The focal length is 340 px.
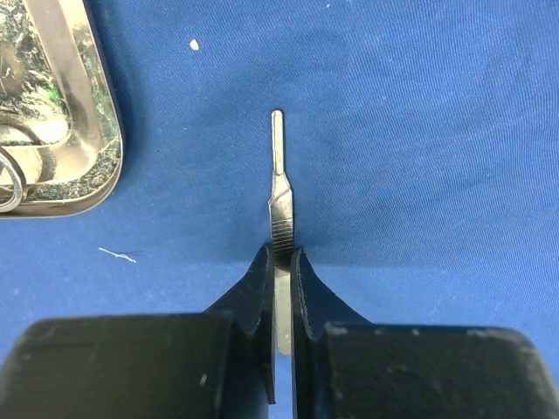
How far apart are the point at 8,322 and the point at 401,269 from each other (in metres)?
0.19

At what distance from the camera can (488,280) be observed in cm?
15.3

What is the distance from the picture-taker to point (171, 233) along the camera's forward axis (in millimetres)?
137

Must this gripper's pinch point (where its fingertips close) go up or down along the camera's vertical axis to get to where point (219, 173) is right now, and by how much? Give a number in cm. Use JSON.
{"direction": "up", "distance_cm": 3.3}

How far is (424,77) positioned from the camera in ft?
0.34

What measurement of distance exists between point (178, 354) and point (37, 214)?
128 millimetres

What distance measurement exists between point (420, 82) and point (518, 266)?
3.82 inches

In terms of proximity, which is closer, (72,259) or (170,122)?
(170,122)

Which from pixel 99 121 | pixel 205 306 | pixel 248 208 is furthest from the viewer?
pixel 205 306

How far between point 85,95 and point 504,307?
0.19 m

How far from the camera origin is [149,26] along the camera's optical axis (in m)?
0.10

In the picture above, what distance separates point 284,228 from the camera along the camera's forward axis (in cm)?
13.5

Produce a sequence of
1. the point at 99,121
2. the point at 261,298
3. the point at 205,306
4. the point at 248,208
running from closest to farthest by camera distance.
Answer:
the point at 261,298, the point at 99,121, the point at 248,208, the point at 205,306

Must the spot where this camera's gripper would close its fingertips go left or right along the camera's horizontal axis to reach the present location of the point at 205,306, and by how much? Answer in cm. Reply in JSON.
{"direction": "left", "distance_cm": 3.6}

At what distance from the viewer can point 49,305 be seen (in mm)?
158

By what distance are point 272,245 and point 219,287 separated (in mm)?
34

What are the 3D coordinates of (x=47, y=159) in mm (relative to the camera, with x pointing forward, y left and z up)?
(119, 84, 19)

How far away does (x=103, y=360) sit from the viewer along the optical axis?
31mm

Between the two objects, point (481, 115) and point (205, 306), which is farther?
point (205, 306)

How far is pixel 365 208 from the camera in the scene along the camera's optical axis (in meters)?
0.13

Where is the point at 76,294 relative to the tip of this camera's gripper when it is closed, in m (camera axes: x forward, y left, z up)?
(0.005, 0.094, -0.018)

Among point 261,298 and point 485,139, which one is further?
point 485,139

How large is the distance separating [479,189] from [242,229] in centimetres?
9.1

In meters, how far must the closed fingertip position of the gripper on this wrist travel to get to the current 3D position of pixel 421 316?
0.07

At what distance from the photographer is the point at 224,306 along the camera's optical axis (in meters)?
0.08

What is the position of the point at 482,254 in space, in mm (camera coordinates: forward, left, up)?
(145, -83, -17)

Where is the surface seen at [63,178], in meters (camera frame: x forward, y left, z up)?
(0.122, 0.080, 0.013)
